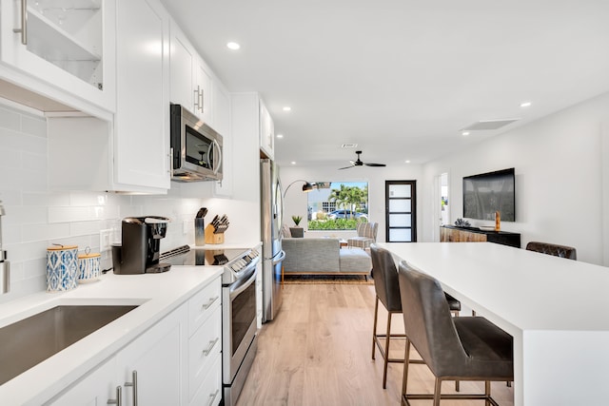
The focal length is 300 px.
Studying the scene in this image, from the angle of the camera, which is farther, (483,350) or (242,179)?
(242,179)

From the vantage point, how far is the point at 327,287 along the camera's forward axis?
4594mm

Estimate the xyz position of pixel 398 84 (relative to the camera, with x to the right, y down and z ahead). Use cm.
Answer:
(89, -113, 282)

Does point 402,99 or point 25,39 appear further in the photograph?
point 402,99

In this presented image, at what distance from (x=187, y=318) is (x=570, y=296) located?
1.61 m

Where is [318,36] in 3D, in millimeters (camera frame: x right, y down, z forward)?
(94, -1134, 2016)

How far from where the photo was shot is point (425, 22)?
6.11 feet

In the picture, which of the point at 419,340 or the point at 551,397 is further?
the point at 419,340

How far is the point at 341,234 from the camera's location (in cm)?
868

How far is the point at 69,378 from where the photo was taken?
688mm

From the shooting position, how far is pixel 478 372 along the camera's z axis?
1218 mm

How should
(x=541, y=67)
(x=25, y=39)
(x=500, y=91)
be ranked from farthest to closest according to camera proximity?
1. (x=500, y=91)
2. (x=541, y=67)
3. (x=25, y=39)

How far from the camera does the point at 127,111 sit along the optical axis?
1.32 meters

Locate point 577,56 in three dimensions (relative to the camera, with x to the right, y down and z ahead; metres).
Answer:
(2.13, -1.15, 2.31)

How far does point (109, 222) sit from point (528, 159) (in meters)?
5.04

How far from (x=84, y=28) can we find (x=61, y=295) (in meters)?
1.09

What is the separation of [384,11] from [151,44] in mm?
1329

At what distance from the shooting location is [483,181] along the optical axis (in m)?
5.27

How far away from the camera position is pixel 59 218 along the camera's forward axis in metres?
1.36

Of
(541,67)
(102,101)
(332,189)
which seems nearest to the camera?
(102,101)

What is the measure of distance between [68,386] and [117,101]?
3.45 feet

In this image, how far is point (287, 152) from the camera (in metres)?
6.50

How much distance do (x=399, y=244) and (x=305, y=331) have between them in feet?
4.29
